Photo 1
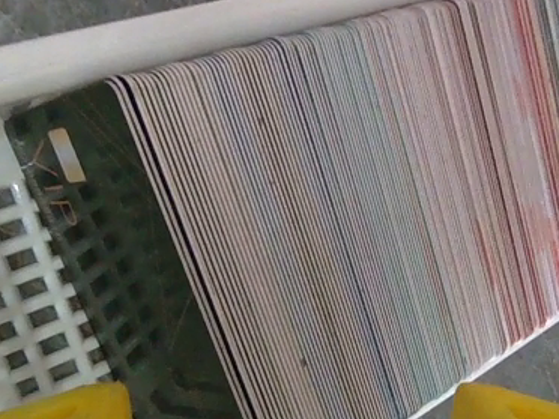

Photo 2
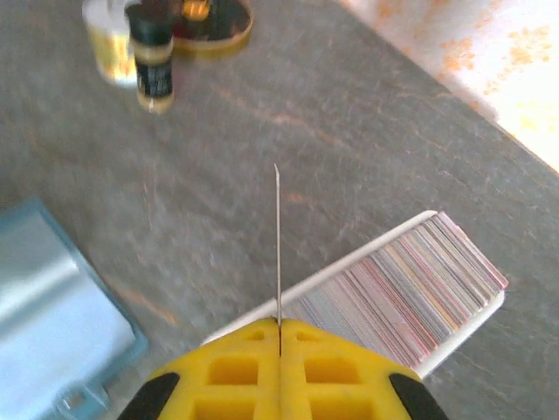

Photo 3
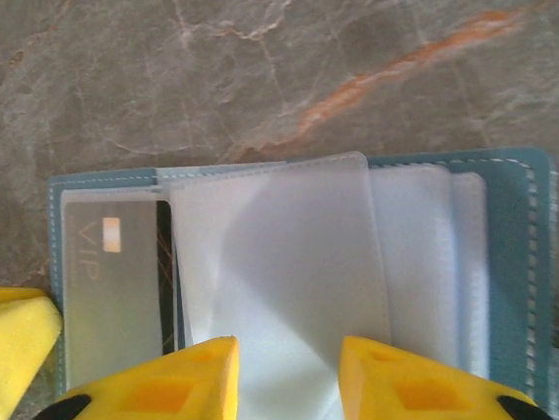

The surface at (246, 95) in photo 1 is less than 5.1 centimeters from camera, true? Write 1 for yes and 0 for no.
0

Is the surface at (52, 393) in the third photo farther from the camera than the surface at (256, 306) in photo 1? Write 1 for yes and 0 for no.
1

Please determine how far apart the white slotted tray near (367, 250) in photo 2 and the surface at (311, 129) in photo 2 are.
18.3 centimeters.

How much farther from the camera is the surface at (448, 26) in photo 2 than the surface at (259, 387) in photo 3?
40.0 centimeters.

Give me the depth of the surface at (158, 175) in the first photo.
9.7 centimeters.

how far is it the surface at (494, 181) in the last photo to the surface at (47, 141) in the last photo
15.5 centimeters.

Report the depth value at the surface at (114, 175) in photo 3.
12.9 centimeters.

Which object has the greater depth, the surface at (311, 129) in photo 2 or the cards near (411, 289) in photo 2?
The surface at (311, 129) in photo 2.

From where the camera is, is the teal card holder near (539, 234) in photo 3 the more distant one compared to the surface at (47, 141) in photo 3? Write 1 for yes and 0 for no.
0

